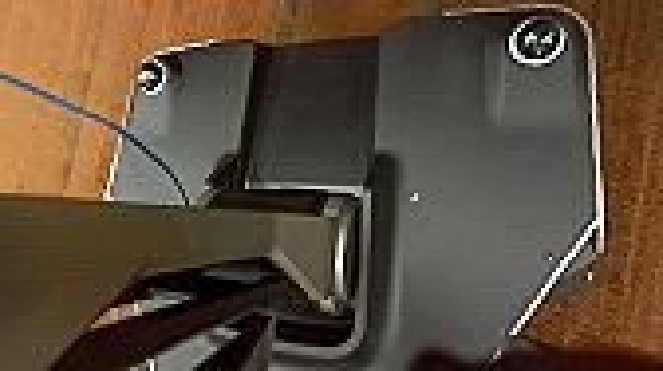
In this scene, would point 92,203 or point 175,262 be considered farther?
point 175,262

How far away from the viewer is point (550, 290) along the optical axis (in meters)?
0.352

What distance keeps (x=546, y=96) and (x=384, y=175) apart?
0.192 m

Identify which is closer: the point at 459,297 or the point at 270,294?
the point at 270,294

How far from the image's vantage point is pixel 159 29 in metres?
0.950

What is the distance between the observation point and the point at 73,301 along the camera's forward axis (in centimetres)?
12.6

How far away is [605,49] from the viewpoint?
2.003 ft

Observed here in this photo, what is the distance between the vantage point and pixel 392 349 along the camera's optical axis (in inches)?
14.37

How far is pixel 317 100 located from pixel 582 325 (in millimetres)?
570

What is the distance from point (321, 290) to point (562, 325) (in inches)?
19.55

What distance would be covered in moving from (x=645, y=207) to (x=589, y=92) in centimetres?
34.0

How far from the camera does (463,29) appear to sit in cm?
42.2

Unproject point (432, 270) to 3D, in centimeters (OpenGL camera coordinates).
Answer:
(10.7, -9.0, -37.6)

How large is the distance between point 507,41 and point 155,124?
504 mm

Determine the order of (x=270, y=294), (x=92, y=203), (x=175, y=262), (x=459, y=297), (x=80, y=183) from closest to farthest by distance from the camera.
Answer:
1. (x=92, y=203)
2. (x=175, y=262)
3. (x=270, y=294)
4. (x=459, y=297)
5. (x=80, y=183)

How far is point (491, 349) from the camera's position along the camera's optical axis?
34.5cm

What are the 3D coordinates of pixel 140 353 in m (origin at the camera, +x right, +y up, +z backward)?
(-0.081, -0.071, -0.151)

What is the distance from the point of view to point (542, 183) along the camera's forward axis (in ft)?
1.218

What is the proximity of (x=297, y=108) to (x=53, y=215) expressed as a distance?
40.8 cm

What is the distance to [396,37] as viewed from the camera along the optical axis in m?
0.446

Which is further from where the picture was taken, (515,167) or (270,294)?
(515,167)

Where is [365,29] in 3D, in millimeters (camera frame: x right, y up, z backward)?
(74, 334, -764)

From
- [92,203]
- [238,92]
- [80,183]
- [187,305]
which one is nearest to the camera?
[92,203]
